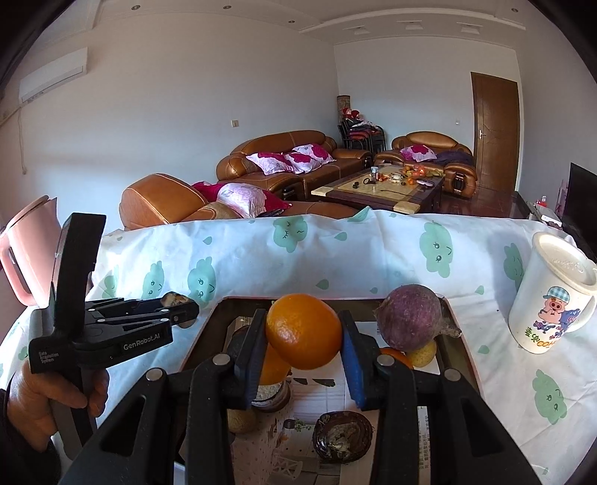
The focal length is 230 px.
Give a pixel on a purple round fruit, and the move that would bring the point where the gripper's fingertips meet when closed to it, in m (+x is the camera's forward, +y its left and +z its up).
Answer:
[409,322], offset (0.001, -0.067, -0.005)

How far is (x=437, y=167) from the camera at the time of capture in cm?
249.6

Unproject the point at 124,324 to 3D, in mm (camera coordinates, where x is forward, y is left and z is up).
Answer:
(130, 134, -51)

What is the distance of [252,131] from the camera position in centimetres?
264.4

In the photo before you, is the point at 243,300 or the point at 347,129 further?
the point at 347,129

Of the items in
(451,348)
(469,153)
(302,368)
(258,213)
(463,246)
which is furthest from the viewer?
(469,153)

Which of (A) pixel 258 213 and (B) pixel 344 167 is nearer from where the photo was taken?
(A) pixel 258 213

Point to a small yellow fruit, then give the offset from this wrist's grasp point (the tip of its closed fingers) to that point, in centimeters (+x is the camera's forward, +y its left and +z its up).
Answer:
[424, 353], offset (2.1, -9.5, -3.9)

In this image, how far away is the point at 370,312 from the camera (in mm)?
188

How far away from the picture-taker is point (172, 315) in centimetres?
18.3

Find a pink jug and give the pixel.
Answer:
(26, 250)

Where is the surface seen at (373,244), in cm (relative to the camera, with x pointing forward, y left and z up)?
(24.2, -7.9, 1.4)

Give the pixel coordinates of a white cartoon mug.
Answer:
(554, 295)

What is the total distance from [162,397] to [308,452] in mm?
118

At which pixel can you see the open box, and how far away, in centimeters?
(224,304), 19.6 centimeters

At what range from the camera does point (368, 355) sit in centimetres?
8.0

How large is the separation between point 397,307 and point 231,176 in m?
2.491

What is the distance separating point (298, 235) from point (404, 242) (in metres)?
0.122

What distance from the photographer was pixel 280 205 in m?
1.512

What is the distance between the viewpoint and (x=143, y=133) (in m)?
1.641

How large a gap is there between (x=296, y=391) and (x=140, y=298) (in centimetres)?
26.0

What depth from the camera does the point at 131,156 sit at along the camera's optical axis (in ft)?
5.369
